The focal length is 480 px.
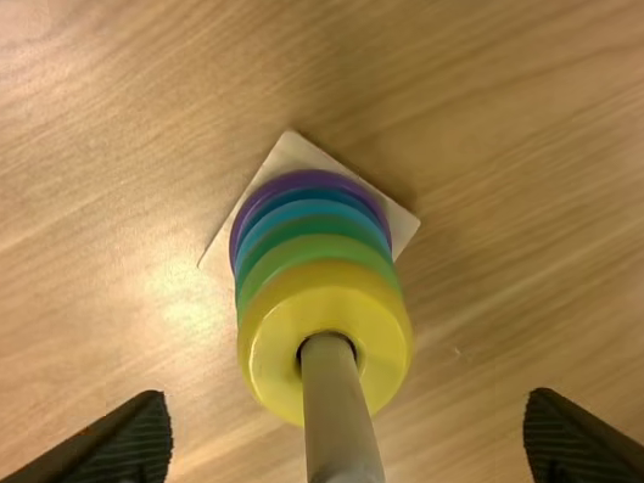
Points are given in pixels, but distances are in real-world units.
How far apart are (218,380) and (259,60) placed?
7.05 inches

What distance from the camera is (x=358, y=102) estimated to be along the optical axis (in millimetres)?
246

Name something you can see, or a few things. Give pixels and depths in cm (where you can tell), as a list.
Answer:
- wooden peg (340, 436): 9.1 cm
- yellow ring (269, 347)

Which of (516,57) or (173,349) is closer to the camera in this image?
(516,57)

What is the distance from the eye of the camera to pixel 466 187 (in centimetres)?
26.2

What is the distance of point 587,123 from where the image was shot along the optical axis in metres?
0.26

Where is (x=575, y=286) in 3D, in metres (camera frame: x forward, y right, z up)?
(0.284, 0.156, -0.028)

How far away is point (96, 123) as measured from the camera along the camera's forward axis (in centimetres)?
23.9

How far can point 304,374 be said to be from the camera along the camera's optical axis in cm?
12.1

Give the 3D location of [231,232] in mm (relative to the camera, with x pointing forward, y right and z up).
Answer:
(225, -42, 4)

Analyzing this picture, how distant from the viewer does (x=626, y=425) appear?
0.32m

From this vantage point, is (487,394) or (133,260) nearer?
(133,260)

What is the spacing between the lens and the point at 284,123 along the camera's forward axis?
245 millimetres

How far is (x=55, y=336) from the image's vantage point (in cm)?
26.6

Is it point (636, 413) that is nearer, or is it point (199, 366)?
point (199, 366)

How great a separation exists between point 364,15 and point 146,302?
188 mm

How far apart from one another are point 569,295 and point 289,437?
0.642ft

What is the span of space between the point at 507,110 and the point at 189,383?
236 millimetres
